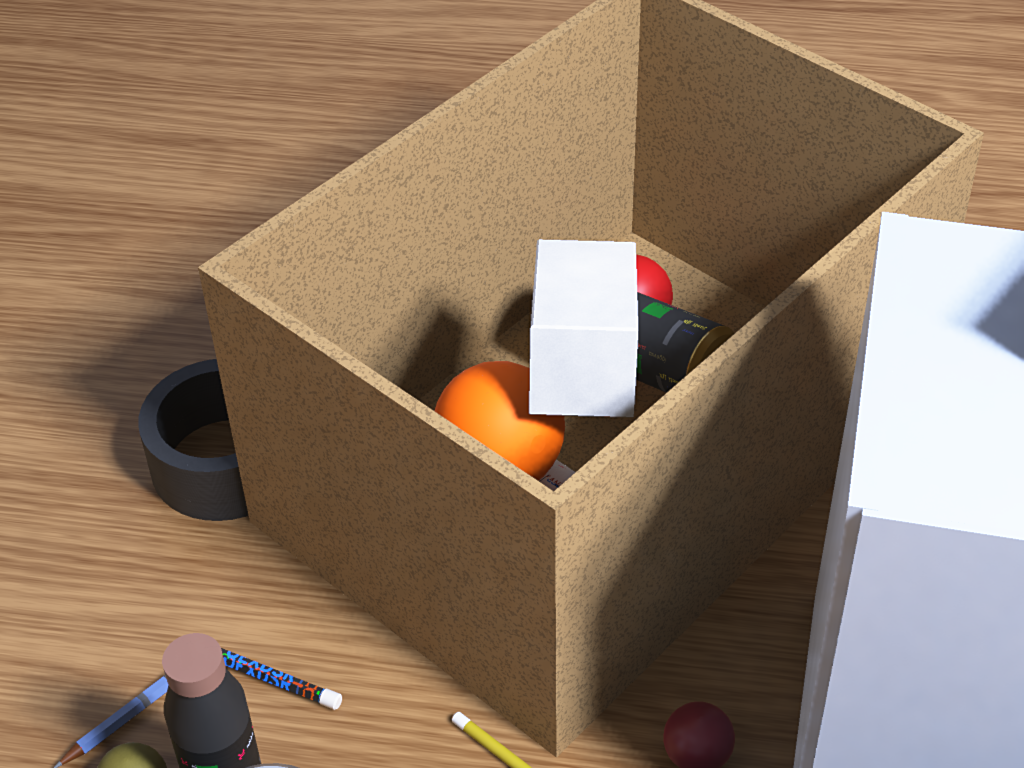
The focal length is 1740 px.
The distance between the lens and the bottle located at column 206, row 707 is 0.880 m.
Relative to the camera, point column 786, row 276 is deeper than the pencil located at column 282, row 680 by 0.182 m.
The image puts the block located at column 584, row 329 at a depth of 0.920 m.
From the lens, point column 581, row 690 is about 0.965 m away.
Depth-wise, point column 129, row 157 exceeds point column 343, row 628 by 0.317 m.
Point column 373, row 186 sits 1.022 m from the camera.
The distance from the camera to point column 177, row 546 is 1.097 m.
Point column 479, row 409 appears at a camera distance of 0.964 m.
